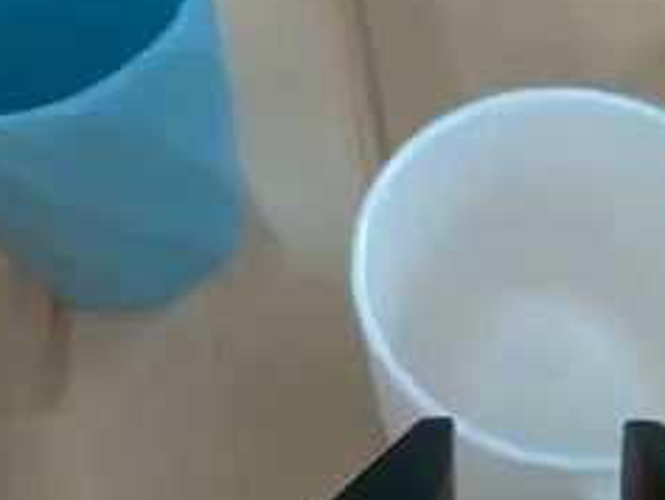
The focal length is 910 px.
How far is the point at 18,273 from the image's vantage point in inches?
11.53

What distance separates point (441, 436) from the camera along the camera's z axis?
0.095m

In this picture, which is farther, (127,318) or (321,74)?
(321,74)

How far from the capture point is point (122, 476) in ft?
0.833

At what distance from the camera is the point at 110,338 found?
0.277 metres

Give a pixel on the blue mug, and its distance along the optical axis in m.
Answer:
[32, 68], 0.278 m

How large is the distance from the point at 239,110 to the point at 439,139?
14.3 cm

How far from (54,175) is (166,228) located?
41 mm

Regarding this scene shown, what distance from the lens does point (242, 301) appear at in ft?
0.914

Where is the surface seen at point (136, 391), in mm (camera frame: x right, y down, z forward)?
(-54, 41, 267)

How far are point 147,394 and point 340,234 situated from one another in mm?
75

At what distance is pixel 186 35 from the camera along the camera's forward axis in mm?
214

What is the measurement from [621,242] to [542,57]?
128 mm

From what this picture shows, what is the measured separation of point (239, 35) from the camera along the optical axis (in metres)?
0.337

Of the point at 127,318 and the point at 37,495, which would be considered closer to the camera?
the point at 37,495

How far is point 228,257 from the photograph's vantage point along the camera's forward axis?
0.938 feet

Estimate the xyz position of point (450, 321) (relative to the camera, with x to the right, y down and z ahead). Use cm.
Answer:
(3.1, 1.9, 23.8)

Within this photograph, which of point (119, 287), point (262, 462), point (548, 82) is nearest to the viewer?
point (262, 462)
